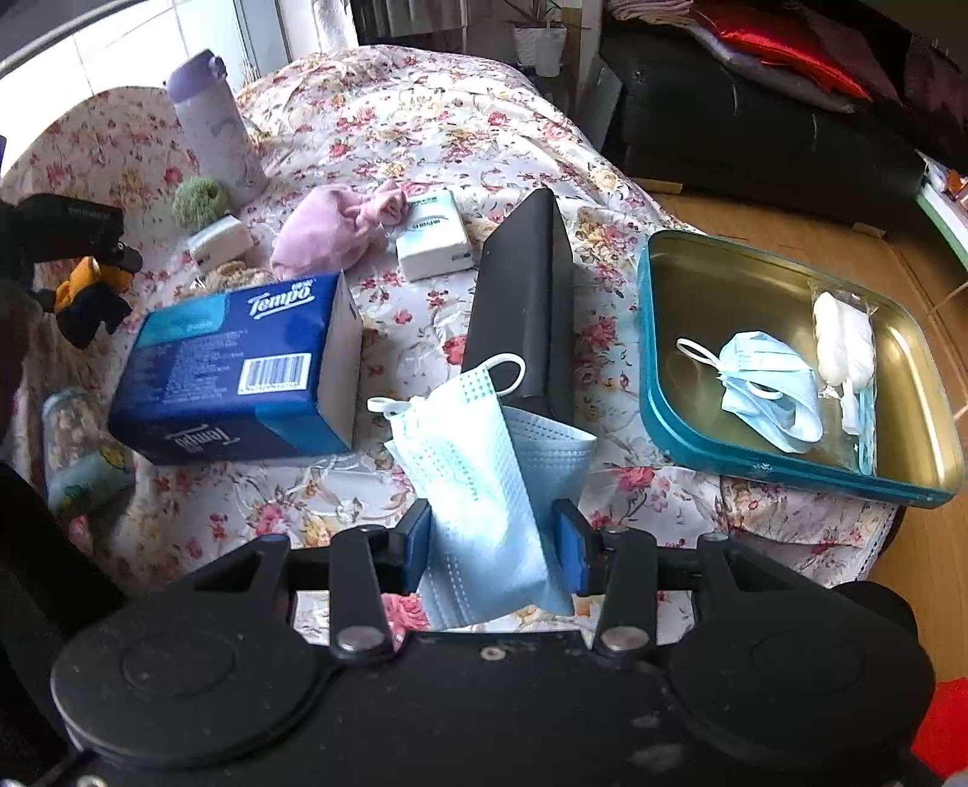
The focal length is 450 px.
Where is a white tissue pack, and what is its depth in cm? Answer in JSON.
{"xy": [431, 244], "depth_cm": 29.4}
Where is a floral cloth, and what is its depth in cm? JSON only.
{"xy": [361, 118], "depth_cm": 47.7}
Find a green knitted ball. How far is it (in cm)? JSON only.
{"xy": [199, 206], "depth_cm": 34.9}
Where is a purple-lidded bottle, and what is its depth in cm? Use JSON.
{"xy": [199, 91], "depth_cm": 28.2}
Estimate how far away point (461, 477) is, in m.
0.12
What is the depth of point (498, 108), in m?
0.45
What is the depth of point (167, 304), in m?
0.33
